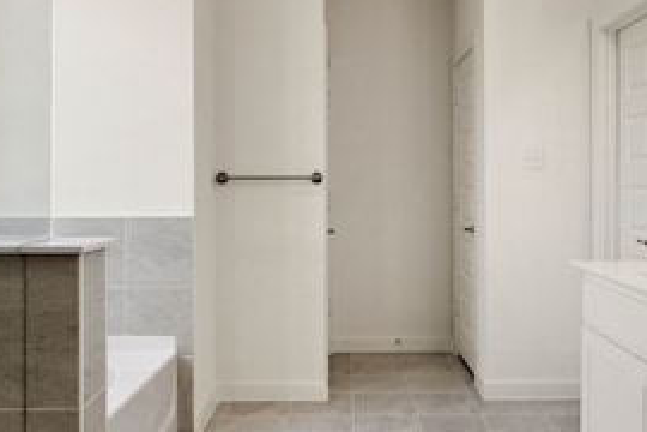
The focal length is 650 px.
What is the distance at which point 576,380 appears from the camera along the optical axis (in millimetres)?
3476

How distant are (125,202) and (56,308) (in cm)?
178

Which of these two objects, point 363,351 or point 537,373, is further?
point 363,351

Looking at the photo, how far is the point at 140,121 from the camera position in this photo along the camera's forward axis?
2.95 meters

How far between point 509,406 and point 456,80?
81.7 inches

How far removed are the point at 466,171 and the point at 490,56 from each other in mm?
803

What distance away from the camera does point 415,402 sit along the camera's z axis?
3.47 meters

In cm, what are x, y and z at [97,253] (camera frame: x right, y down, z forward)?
(-45, 7, 134)

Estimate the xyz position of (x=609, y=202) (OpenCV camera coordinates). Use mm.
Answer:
(1478, -75, 3276)

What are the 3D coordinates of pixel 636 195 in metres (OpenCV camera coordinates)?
(1.48, -0.10, 3.00)

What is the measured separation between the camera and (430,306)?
4.49 metres

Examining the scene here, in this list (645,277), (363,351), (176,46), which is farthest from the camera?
(363,351)

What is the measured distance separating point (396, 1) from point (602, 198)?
1984mm

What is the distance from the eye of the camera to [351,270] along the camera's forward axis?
449 centimetres

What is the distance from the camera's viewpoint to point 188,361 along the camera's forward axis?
300 centimetres

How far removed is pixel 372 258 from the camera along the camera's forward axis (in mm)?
4488

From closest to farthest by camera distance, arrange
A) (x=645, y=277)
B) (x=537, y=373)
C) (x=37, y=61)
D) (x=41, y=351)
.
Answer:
(x=41, y=351)
(x=37, y=61)
(x=645, y=277)
(x=537, y=373)

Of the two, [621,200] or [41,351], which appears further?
[621,200]

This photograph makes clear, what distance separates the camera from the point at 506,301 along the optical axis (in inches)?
135

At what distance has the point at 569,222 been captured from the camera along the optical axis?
3.42m

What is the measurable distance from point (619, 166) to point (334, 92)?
1.95 m

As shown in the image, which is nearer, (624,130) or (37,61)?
(37,61)

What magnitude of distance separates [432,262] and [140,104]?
7.76 feet
